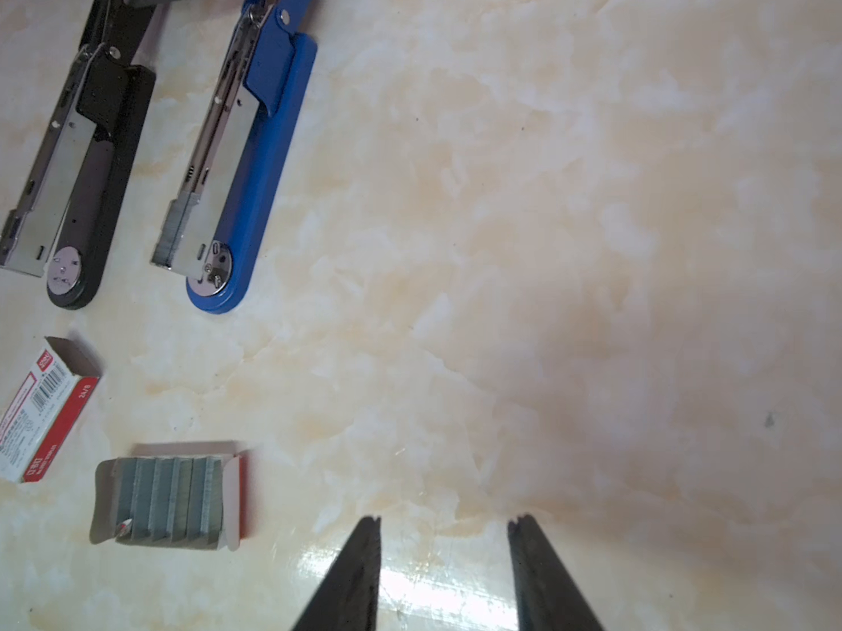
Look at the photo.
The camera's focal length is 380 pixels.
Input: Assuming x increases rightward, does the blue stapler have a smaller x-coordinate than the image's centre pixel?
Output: yes
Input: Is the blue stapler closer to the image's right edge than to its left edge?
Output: no
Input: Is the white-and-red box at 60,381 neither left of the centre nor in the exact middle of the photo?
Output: no
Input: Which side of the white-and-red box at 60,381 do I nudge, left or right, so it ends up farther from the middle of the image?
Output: right
